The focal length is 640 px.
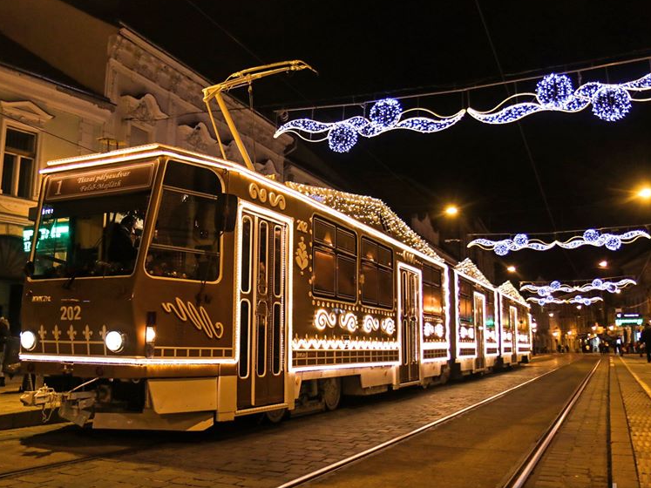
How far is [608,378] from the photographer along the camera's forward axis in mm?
20356

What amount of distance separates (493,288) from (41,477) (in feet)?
69.0

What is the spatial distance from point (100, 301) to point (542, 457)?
5.14 m

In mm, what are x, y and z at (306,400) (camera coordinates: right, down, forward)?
(-302, 2437, 9920)

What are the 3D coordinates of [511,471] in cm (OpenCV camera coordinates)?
(182, 224, 637)

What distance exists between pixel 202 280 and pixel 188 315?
0.42 meters

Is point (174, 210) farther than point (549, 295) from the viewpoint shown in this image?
No

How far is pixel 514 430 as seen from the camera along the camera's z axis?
9.06 m

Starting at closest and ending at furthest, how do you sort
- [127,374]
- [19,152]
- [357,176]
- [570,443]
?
[127,374]
[570,443]
[19,152]
[357,176]

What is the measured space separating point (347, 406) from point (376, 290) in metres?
2.28

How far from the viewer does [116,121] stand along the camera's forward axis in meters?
18.3

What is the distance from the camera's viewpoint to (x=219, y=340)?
7278 millimetres

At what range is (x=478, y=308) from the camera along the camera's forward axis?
21.2 meters

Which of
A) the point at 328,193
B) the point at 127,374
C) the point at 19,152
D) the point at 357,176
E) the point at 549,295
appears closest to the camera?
the point at 127,374

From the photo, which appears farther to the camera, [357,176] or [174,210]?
[357,176]

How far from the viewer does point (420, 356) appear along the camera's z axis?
1459cm

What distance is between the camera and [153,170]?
703 cm

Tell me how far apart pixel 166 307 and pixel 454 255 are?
49.8m

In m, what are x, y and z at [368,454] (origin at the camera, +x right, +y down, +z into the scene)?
(0.46, 2.30, 7.00)

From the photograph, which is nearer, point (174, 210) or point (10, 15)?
point (174, 210)

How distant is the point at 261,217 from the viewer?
819 cm

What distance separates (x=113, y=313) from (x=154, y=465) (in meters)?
1.62

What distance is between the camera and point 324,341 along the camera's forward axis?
9.69 m
